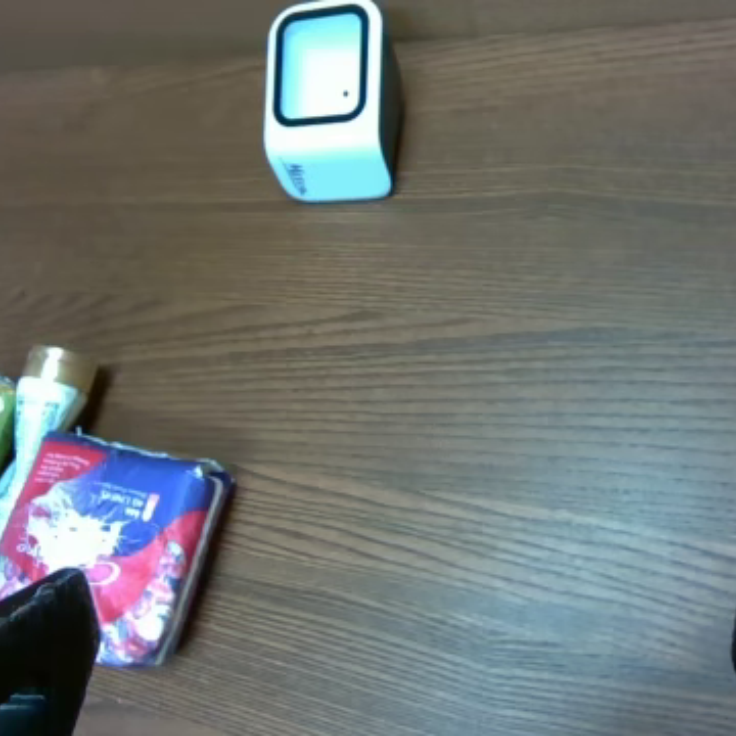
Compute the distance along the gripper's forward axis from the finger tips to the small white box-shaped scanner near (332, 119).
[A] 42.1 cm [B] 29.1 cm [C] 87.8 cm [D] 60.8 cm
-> A
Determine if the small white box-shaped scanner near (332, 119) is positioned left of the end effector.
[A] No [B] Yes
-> B
